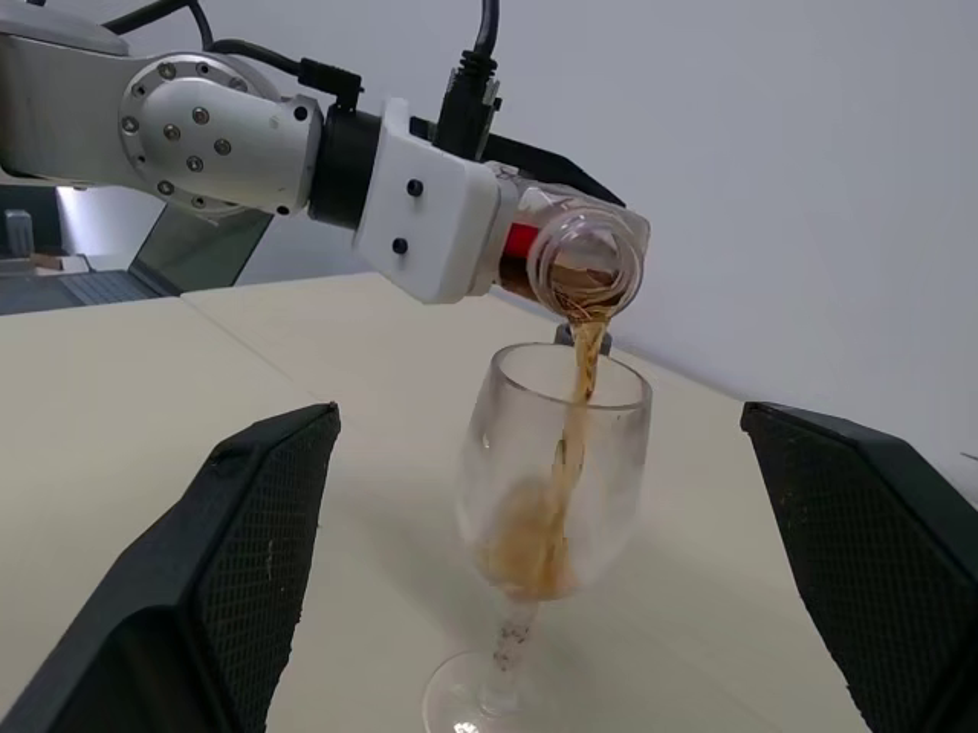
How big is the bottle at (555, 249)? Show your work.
True size ~ 4.6 cm
Edges: (508, 231), (639, 282)
Apparent size = sqrt((639 - 508)**2 + (282 - 231)**2) = 141 px
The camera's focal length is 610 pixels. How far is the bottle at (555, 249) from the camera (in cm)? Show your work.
Distance = focal length * true size / apparent size = 610 * 4.6 / 141 = 19.9 cm
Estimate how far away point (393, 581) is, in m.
0.328
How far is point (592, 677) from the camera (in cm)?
28.9
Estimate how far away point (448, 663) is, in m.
0.284
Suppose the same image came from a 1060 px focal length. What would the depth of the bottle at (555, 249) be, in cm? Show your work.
Distance = focal length * true size / apparent size = 1060 * 4.6 / 141 = 34.6 cm
